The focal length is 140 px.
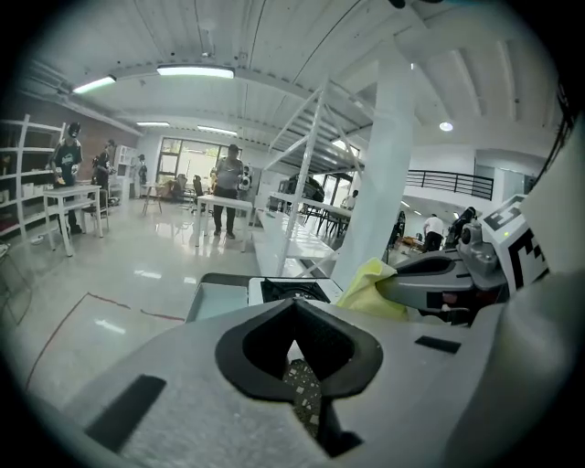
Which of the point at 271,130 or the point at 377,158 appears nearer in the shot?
the point at 377,158

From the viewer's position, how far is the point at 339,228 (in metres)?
3.691

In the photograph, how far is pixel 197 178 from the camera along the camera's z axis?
10.041 feet

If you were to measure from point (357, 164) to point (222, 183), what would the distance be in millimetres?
2202

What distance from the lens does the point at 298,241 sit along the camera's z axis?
1319 mm

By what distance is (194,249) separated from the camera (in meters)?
1.800

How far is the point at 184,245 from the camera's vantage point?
1808mm

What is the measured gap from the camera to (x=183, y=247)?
1755mm

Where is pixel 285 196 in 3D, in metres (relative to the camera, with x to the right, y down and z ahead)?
(-0.046, -0.264, 1.007)

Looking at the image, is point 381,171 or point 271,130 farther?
point 271,130

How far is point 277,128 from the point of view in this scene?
11.394 feet

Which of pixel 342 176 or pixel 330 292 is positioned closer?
pixel 330 292

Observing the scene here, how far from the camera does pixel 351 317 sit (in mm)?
71

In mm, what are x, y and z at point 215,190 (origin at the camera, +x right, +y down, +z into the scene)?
(-1377, -738, 2247)

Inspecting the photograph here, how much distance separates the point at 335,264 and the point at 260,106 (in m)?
3.611

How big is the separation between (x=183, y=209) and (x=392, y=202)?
4561 mm

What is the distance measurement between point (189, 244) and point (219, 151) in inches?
144.49
